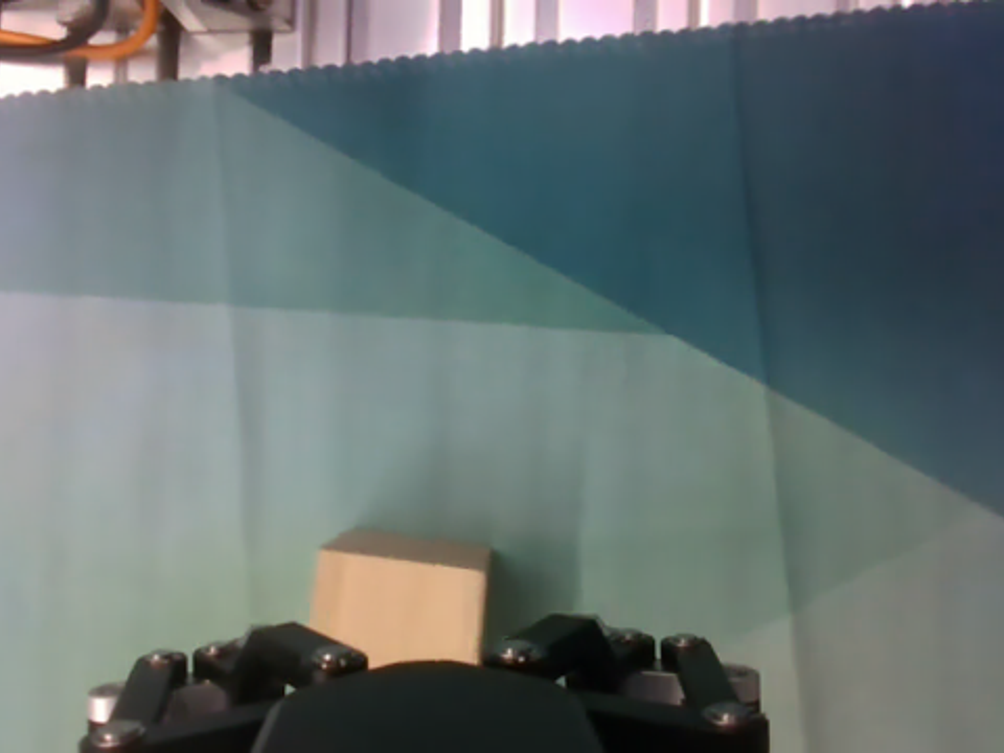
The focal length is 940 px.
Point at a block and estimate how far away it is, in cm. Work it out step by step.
Location: (400, 586)
Endpoints: (313, 590), (483, 614)
Apparent size = √((483 - 313)² + (614 - 590)²) = 172 px
True size ≈ 5.9 cm
Depth = focal length × true size / apparent size = 940 × 5.9 / 172 = 32.2 cm
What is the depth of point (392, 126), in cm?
39.1
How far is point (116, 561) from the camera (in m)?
0.392
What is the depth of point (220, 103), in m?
0.397
